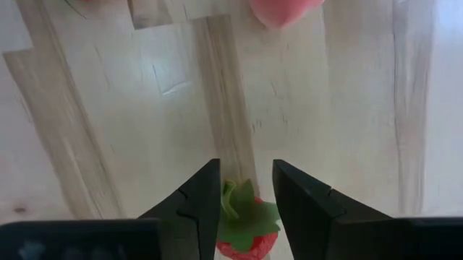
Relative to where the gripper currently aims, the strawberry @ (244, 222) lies 0.1 in to the left and 1.3 in down.
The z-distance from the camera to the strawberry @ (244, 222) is 4.8 in.
